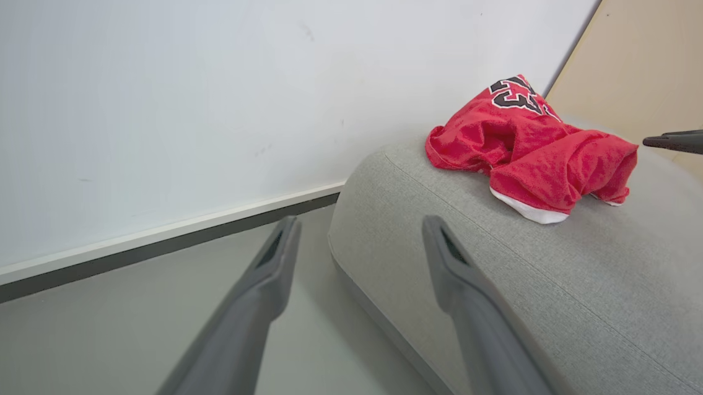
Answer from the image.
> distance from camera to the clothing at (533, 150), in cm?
37.3 cm
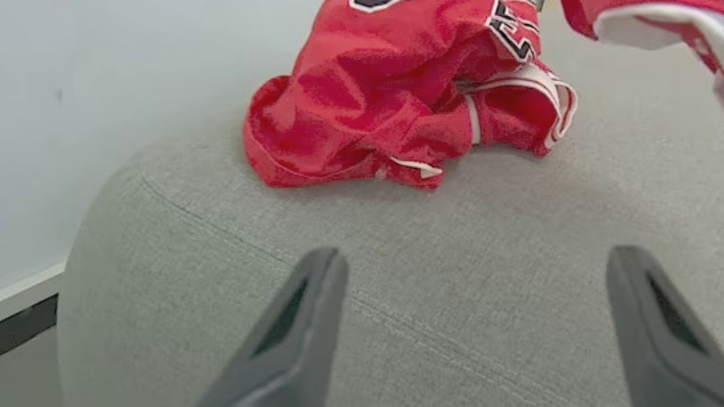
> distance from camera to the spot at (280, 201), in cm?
37.5 cm
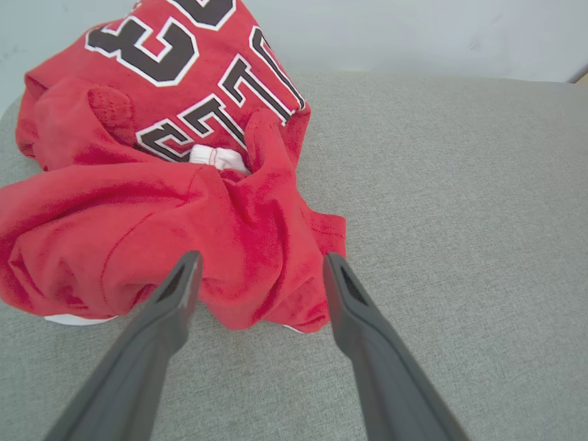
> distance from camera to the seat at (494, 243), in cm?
28.7 cm
